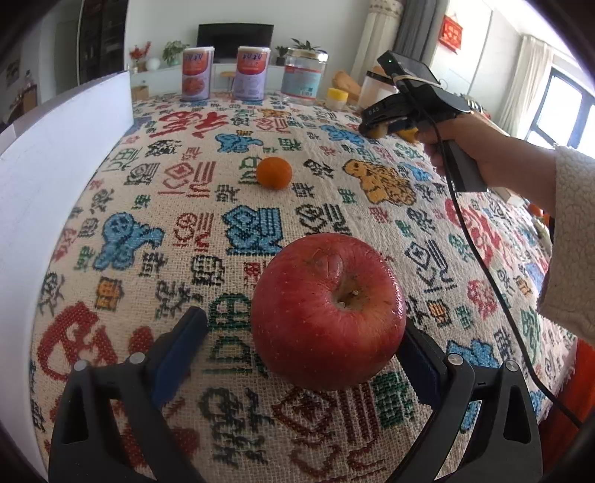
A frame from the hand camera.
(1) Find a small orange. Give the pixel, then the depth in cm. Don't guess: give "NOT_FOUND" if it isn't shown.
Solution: [274, 172], 18 cm
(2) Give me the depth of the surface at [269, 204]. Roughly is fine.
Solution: About 18 cm from the camera.
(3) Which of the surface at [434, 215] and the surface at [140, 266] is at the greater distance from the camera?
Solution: I think the surface at [434, 215].
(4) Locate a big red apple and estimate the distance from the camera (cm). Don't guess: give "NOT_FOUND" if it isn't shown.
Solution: [329, 312], 8 cm
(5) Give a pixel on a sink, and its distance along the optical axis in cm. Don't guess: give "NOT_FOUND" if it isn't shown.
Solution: NOT_FOUND
